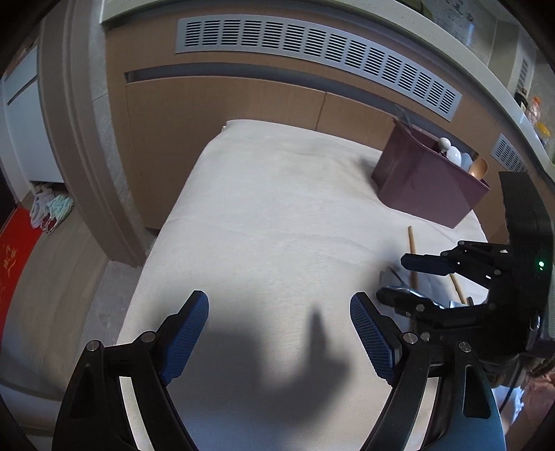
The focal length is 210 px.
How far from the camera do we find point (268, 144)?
313 mm

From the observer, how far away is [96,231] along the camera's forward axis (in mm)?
506

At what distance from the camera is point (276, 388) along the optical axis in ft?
0.39

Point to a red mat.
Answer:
(13, 264)

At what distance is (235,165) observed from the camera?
26.5 cm

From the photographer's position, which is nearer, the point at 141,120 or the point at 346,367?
the point at 346,367

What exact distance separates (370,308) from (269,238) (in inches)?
4.88

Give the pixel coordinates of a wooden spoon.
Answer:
(480, 168)

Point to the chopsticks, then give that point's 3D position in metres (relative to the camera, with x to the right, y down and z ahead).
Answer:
(411,246), at (0.166, 0.014, 0.228)

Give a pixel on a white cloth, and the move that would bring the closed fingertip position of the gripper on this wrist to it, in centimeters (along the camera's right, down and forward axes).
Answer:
(271, 214), offset (-0.7, -5.5, 8.9)

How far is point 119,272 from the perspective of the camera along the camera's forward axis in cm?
62.2

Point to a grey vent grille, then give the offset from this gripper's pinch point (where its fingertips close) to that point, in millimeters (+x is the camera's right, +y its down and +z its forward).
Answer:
(312,52), offset (60, -354, 138)

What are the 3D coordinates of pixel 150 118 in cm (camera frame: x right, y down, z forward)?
(-29.3, -26.7, 37.4)

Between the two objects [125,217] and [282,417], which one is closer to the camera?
[282,417]

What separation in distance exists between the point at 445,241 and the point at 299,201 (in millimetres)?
237

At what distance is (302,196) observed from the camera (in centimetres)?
24.6

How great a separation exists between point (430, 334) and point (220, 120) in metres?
0.47

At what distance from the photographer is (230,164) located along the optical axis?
10.45 inches

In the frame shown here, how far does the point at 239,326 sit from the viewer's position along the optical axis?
0.14 meters

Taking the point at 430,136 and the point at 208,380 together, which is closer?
the point at 208,380

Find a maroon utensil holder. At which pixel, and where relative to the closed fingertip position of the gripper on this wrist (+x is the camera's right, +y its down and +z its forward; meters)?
(425, 180), offset (0.190, -0.105, 0.092)

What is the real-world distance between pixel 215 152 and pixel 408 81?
38.7 cm

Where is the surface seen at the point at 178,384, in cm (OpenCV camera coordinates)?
(-6.8, 10.3, 10.8)
